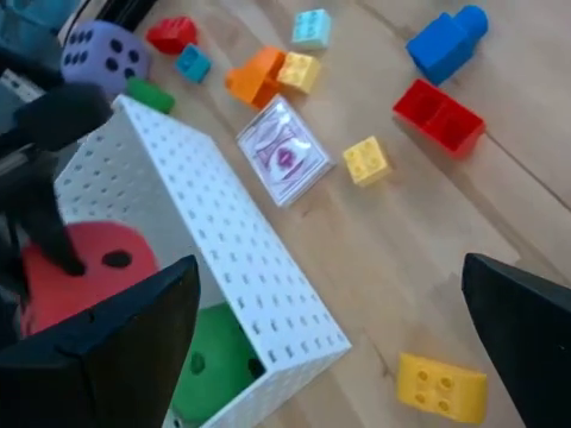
**Question:** how far sideways is the card at [283, 155] from the tool tip
Measure in millimeters. Number only. Use signs: + is left.
**Answer:** +31

